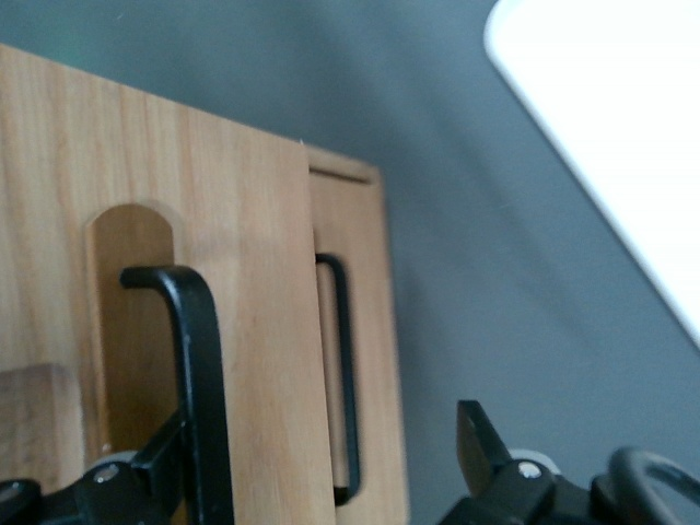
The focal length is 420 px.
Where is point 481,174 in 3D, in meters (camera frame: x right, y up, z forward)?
(0.103, 0.072, 0.341)

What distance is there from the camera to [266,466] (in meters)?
0.19

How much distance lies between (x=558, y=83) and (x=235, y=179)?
0.809 ft

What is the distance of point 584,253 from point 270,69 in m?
0.36

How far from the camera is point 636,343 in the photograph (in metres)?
0.29

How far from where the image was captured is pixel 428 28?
1.163ft

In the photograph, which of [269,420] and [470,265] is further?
[470,265]

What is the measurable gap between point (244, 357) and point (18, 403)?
0.08 metres

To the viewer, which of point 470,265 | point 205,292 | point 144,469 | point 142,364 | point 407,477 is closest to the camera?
point 144,469

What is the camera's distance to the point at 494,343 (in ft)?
1.14

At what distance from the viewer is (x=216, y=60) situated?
0.49 metres

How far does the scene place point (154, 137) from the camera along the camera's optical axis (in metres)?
0.17

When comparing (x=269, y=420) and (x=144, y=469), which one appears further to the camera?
(x=269, y=420)

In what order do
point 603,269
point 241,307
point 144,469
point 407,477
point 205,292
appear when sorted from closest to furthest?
point 144,469 → point 205,292 → point 241,307 → point 603,269 → point 407,477

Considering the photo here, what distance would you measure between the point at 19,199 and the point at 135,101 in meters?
0.06

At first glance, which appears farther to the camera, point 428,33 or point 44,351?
point 428,33

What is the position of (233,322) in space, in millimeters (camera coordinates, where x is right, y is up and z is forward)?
(-55, -27, 191)

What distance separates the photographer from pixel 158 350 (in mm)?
157

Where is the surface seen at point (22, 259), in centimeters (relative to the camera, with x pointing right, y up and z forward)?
(-10.8, 0.1, 13.6)

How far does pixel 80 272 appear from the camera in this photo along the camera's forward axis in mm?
148

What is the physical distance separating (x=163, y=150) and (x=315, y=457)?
167 millimetres

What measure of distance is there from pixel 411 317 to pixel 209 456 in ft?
0.91

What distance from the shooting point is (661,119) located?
0.27m
